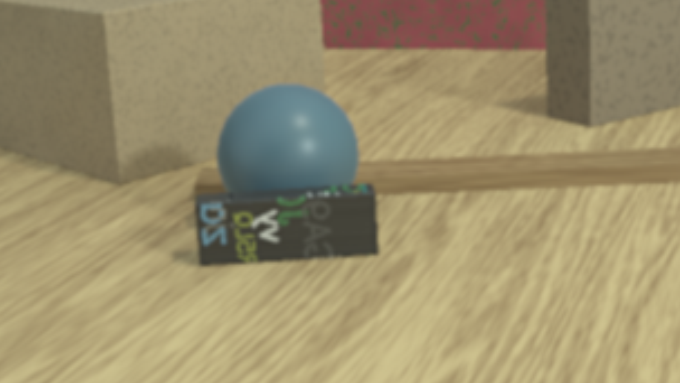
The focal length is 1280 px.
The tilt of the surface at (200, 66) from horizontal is 90 degrees.
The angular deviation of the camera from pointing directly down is 74 degrees.
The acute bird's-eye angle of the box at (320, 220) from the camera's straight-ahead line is 88 degrees.
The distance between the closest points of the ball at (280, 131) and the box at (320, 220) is 0.6 cm.
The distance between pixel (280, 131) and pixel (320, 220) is 3.9 cm.
